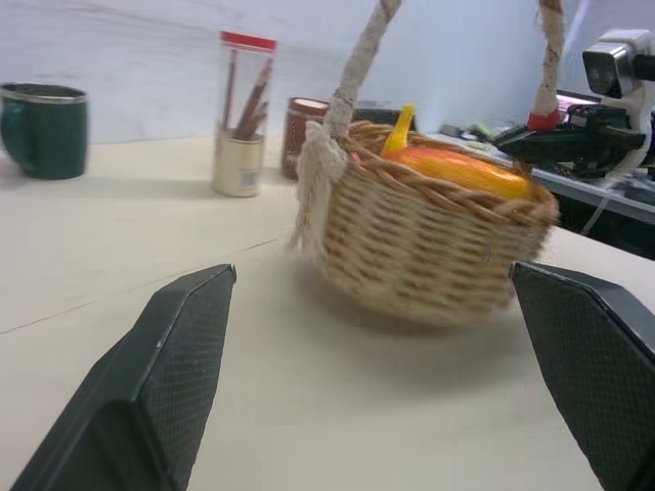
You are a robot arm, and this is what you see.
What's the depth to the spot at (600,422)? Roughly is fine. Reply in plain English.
That's 7 centimetres.
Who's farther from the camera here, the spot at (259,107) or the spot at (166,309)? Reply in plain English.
The spot at (259,107) is the farther one.
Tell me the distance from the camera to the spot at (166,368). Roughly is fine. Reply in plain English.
Maybe 6 centimetres.
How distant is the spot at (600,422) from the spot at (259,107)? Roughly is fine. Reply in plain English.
47 centimetres or so.
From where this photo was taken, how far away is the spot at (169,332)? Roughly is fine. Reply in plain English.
I'd say 7 centimetres.
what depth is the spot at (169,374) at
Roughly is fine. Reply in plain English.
It's about 6 centimetres away.
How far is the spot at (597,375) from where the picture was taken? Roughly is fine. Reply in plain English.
The depth is 7 centimetres.
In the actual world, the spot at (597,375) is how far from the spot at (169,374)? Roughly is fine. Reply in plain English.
Just about 7 centimetres.
